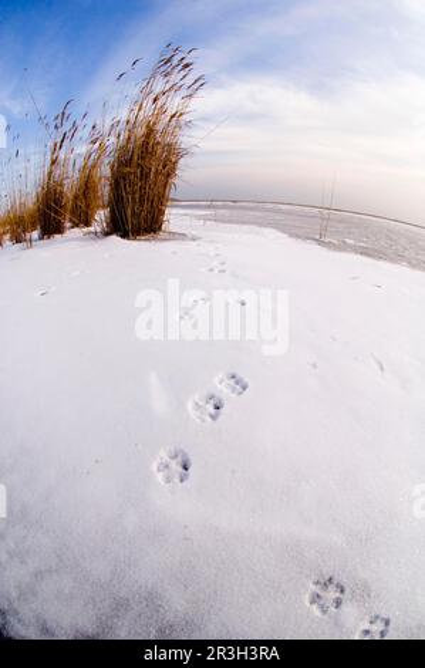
Input: Of the two, the animal footprint in snow at (x=326, y=596) and pixel (x=260, y=380), which is closest to the camera?
Output: animal footprint in snow at (x=326, y=596)
Input: is pixel (x=151, y=569) further away than 200 cm from cam
Reply YES or NO.
Output: NO
Input: What depth does the camera see pixel (x=373, y=520) at (centimeters)? Number only.
Output: 99
Input: From the camera, how far is pixel (x=407, y=570) (centimeters)? Number only.
Output: 93
Input: Report the point-to-point distance between pixel (x=407, y=570) and the animal footprint in snow at (x=326, y=596). (in centimeters) Number only.
Output: 16
